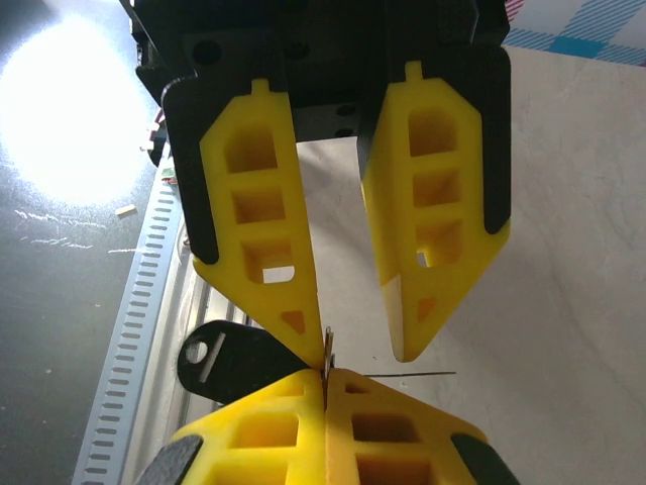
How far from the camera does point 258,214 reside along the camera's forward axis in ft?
0.31

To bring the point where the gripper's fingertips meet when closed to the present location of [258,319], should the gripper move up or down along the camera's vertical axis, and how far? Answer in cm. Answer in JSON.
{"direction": "up", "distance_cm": 1.8}

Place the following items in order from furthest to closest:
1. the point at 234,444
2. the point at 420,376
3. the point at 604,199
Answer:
the point at 604,199 → the point at 420,376 → the point at 234,444

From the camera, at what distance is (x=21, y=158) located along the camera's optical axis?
45.2cm

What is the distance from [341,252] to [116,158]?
0.946ft

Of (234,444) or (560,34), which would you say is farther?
(560,34)

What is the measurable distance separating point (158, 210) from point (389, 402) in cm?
42.9

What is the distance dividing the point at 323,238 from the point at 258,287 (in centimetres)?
37.4

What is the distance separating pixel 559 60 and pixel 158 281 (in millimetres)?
669

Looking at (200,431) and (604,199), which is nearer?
(200,431)

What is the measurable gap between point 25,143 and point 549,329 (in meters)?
0.64

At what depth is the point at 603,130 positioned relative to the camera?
0.57 metres

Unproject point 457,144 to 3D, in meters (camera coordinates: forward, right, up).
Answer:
(0.085, 0.030, 0.021)

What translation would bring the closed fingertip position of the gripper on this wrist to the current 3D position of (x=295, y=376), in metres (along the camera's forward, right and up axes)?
(-0.007, -0.006, 0.006)

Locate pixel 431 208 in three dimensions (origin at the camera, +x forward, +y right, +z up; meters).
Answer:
(0.088, 0.025, 0.008)

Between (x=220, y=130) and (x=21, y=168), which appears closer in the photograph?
(x=220, y=130)

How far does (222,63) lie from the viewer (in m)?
0.08

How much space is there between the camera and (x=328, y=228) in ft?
1.53

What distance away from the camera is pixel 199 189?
0.09 m

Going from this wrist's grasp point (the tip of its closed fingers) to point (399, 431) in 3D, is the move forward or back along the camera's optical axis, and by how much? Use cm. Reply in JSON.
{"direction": "back", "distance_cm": 2.0}

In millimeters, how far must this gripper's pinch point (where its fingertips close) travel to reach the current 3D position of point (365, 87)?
80

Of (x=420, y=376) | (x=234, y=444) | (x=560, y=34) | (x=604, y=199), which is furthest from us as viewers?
(x=560, y=34)

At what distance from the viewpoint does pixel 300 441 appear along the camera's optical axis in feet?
0.21

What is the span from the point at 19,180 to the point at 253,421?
0.50m

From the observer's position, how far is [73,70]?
19.80 inches

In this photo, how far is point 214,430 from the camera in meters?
0.07

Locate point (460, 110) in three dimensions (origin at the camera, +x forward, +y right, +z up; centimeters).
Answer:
(8.4, 3.0, 2.8)
